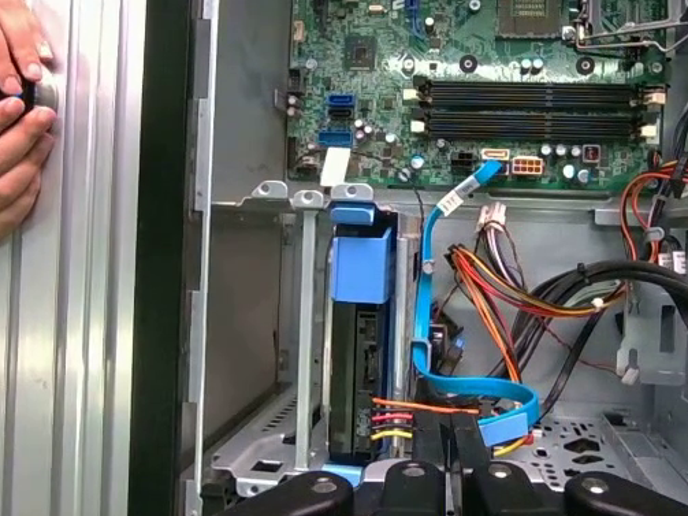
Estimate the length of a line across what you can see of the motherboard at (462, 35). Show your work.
Physical span ≈ 24.5 cm
Opposite edges: (293, 32), (676, 41)
Span in pixels = √((676 − 293)² + (41 − 32)²) = 383 px
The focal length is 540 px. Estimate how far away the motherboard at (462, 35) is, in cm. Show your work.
Depth = focal length × physical span ÷ span in pixels = 540 × 24.5 ÷ 383 = 34.5 cm
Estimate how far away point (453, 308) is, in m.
0.371
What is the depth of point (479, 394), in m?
0.254
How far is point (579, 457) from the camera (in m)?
0.298
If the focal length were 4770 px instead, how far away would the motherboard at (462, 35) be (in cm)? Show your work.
Depth = focal length × physical span ÷ span in pixels = 4770 × 24.5 ÷ 383 = 305.1 cm
